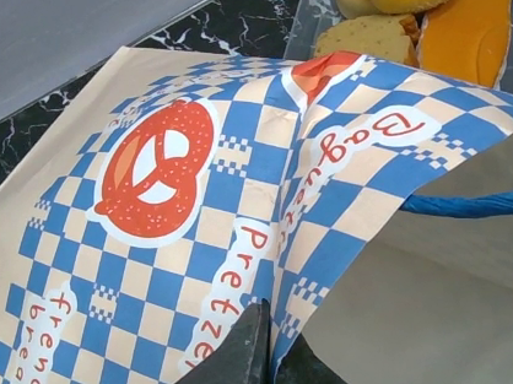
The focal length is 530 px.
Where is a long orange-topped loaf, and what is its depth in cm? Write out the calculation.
Position in the image: (464, 39)
Edge pixels: (434, 8), (510, 29)
Size in pixels = √((510 - 434)² + (29 - 8)²) = 79 px
True size ≈ 6.5 cm
Distance = focal length × true size / size in pixels = 530 × 6.5 / 79 = 43.6 cm
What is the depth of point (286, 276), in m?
0.123
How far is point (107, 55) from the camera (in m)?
0.541
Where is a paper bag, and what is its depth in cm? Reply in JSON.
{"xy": [200, 196], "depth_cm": 16.9}
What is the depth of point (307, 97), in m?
0.164
